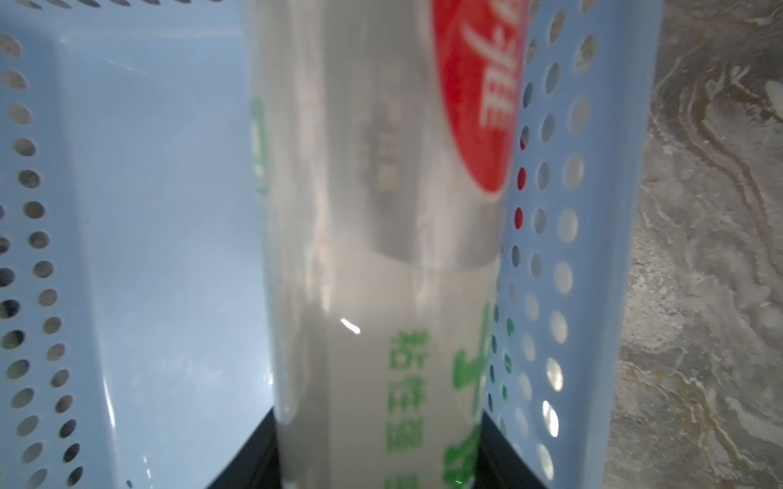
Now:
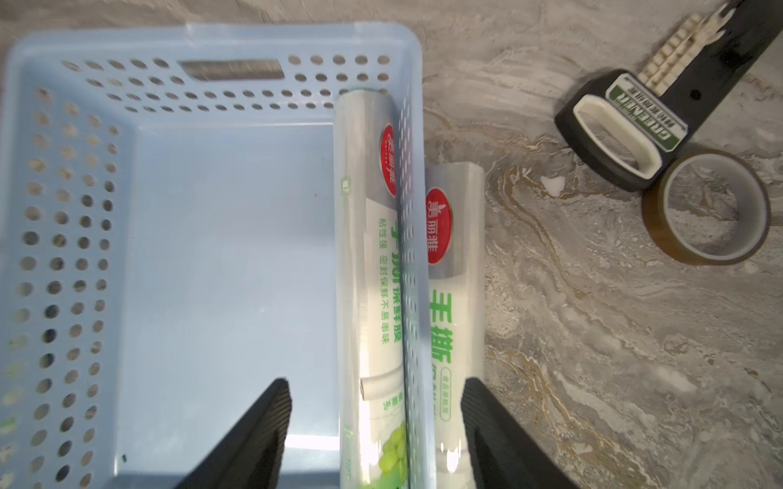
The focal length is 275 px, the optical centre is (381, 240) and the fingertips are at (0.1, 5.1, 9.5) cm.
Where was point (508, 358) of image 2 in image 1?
[656, 379]
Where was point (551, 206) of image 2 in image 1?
[775, 139]
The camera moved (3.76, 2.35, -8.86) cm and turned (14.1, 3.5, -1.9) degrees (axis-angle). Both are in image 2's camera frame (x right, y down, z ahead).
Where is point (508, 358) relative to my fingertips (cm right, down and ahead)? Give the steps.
In image 1: (656, 379)
Lens distortion: small
With the camera's turn undone = (656, 379) rotated by (-14.1, -3.5, 1.9) degrees = (662, 476)
Shift in x = 662 - 508 = 154 px
Pixels from centre = 662 - 381 = 281 px
Depth = (focal length × move right - pixels from centre × move ahead) / shift = (275 × 3.76 - 281 × (-8.86)) / 154 = (1034 - (-2489.66)) / 154 = 3523.66 / 154 = 22.9 cm
Right of the camera ≈ 10.7 cm
Down from the camera ≈ 9.2 cm
Offset = (right, down, depth) - fingertips = (10.7, 9.2, 22.9) - (0.1, 5.1, 9.5) = (10.6, 4.1, 13.4) cm
Between the fingers? no
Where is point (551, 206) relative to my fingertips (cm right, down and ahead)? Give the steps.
In image 1: (775, 139)
Lens distortion: small
With the camera's turn undone = (775, 139) rotated by (-14.1, -3.5, 1.9) degrees = (713, 226)
Shift in x = 713 - 551 = 162 px
Pixels from centre = 713 - 381 = 332 px
Depth = (focal length × move right - pixels from centre × move ahead) / shift = (275 × 3.76 - 332 × (-8.86)) / 162 = (1034 - (-2941.52)) / 162 = 3975.52 / 162 = 24.5 cm
Right of the camera ≈ 15.2 cm
Down from the camera ≈ -2.8 cm
Offset = (right, down, depth) - fingertips = (15.2, -2.8, 24.5) - (0.1, 5.1, 9.5) = (15.1, -7.9, 15.0) cm
Between the fingers? no
